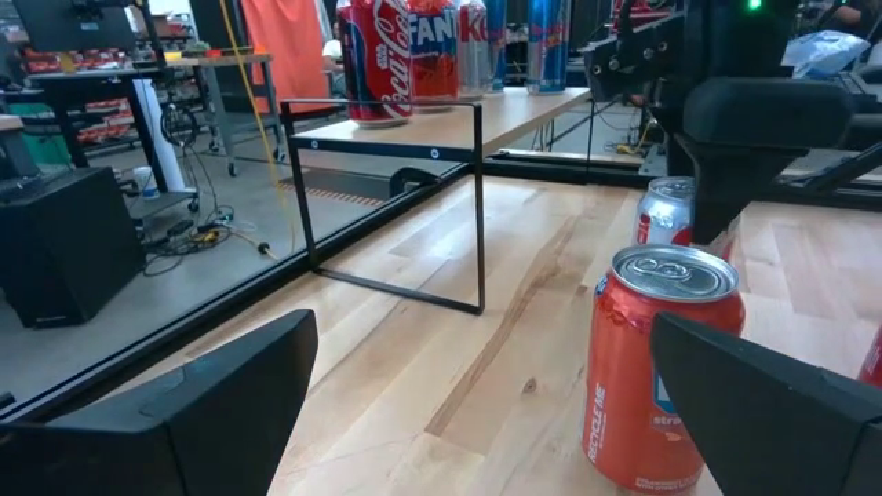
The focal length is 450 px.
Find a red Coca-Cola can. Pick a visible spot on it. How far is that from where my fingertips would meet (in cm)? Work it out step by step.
Where the fingertips would meet: pixel (486, 331), depth: about 11.0 cm
Red Coca-Cola can: pixel (375, 29), depth: about 39.2 cm
Forward = object depth - fingertip depth = 39.2 - 11.0 = 28.2 cm
Right of the fingertips: about -7.1 cm
Down from the fingertips: about -21.6 cm
Total distance = sqrt(forward^2 + right^2 + down^2) = sqrt(28.2^2 + (-7.1)^2 + (-21.6)^2) = 36.2 cm
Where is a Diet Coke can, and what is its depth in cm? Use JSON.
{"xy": [663, 228], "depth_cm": 29.6}
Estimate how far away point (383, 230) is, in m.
0.584
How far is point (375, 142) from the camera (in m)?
0.377
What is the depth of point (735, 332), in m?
0.188
